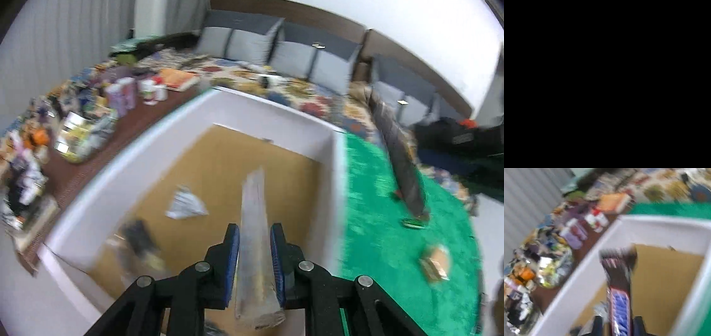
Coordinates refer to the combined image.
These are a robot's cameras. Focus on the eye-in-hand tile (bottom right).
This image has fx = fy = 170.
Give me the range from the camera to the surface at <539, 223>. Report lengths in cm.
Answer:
288.7
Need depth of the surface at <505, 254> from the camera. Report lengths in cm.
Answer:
261.5
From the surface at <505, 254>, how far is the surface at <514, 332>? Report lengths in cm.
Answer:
241.9
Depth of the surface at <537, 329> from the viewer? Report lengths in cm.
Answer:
40.5
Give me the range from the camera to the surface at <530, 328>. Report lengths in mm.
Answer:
690
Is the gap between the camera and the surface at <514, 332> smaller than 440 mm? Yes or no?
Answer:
no
